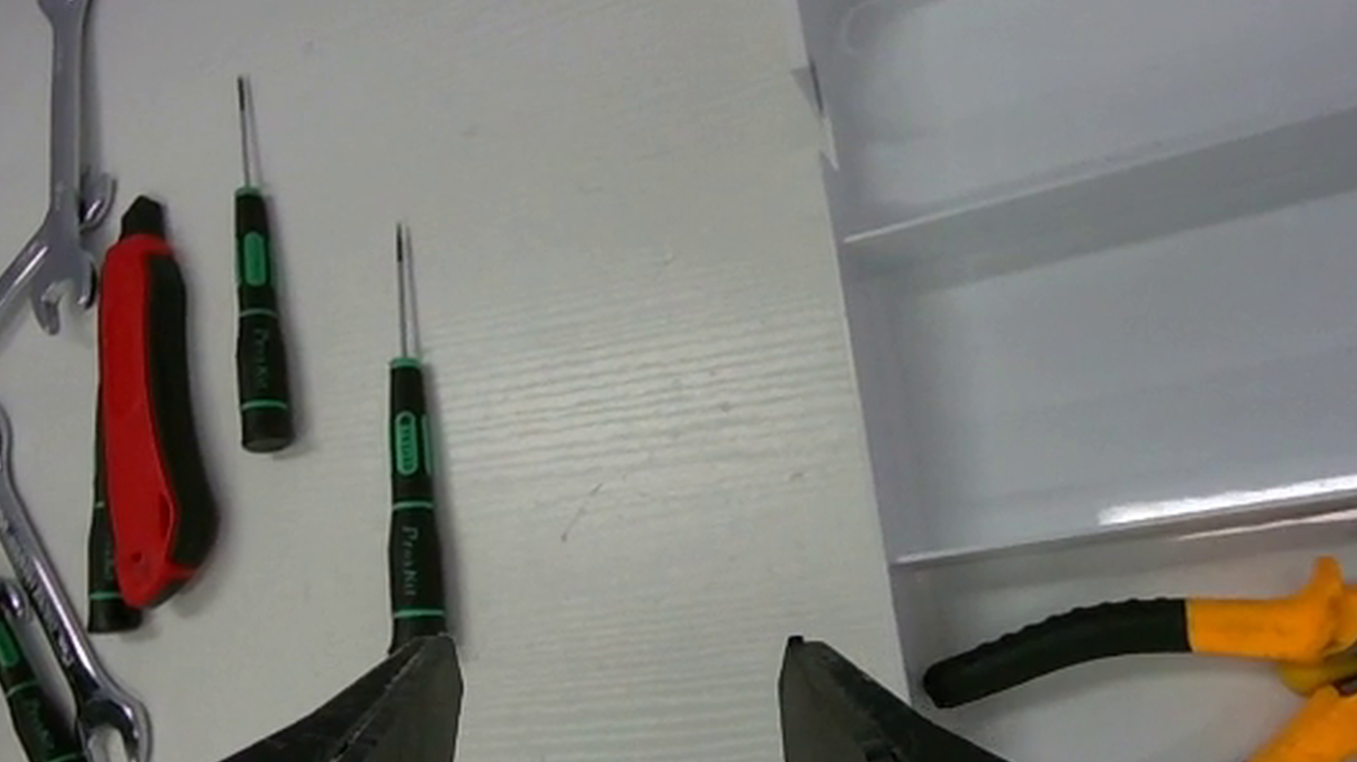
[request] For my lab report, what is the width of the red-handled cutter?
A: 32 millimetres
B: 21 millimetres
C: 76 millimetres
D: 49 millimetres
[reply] A
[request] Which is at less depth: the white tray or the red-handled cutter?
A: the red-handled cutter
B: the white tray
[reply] B
